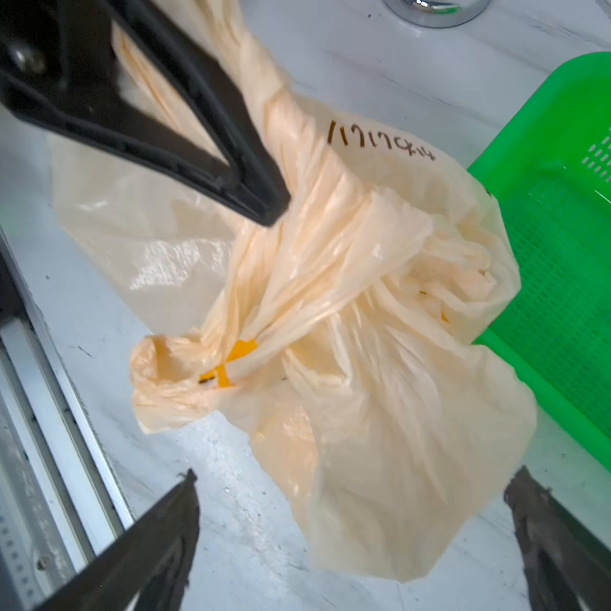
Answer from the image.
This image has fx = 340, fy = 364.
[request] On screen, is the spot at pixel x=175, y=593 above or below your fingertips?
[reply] Below
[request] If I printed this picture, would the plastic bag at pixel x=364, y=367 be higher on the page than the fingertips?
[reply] Yep
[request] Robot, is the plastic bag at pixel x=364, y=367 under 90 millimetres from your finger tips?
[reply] Yep
